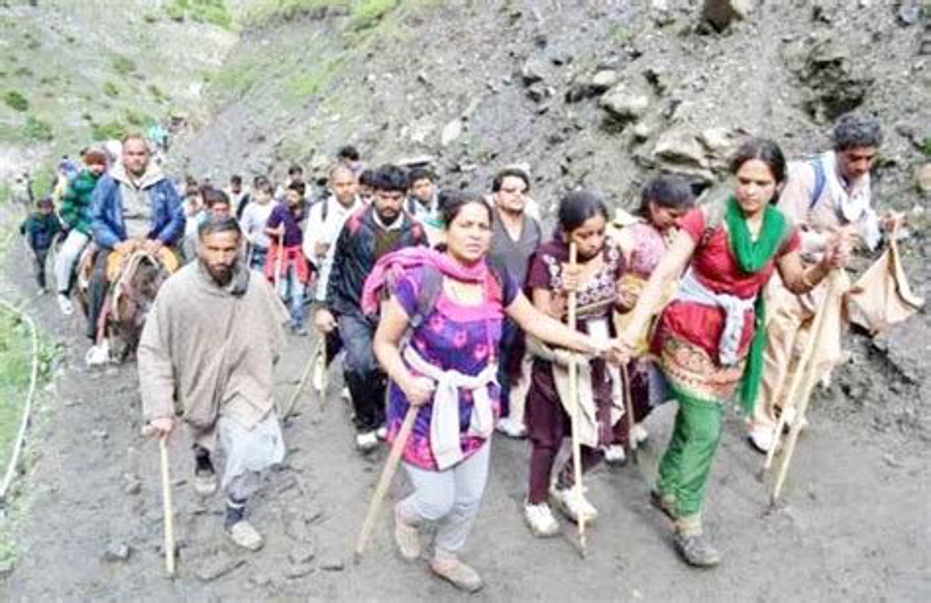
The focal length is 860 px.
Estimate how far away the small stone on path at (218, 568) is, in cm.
522.1
